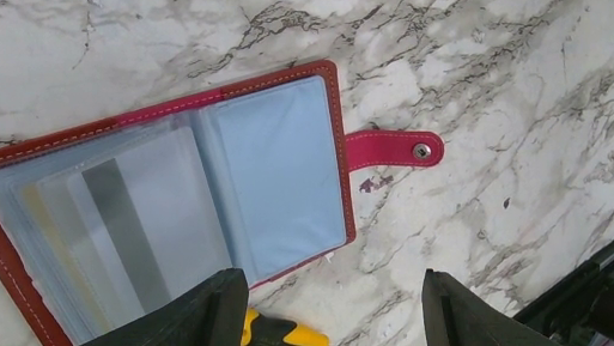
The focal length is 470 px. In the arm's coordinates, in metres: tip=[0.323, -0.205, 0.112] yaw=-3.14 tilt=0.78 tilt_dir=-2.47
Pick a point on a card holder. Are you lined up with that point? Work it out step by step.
Card holder: at (120, 210)
Where the gripper would land if lowered straight down: (222, 203)
Gap right in the picture ~ -0.044 m
Gap up in the picture ~ 0.011 m
Picture right, in the arm's axes = (cos(yaw), sin(yaw)) = (cos(-3.14), sin(-3.14)) = (-1.000, -0.002)
Picture up, in the arm's axes = (-sin(yaw), cos(yaw)) = (0.002, -1.000)
Move = gap right * picture right + gap up * picture up = -0.044 * (-1.000, -0.002) + 0.011 * (0.002, -1.000) = (0.044, -0.011) m
Goal = tip + move = (0.323, -0.205) + (0.044, -0.011) = (0.367, -0.216) m
Length of the move = sqrt(0.044**2 + (-0.011)**2) = 0.045 m
Lined up (within 0.02 m)? 0.045 >= 0.02, so no
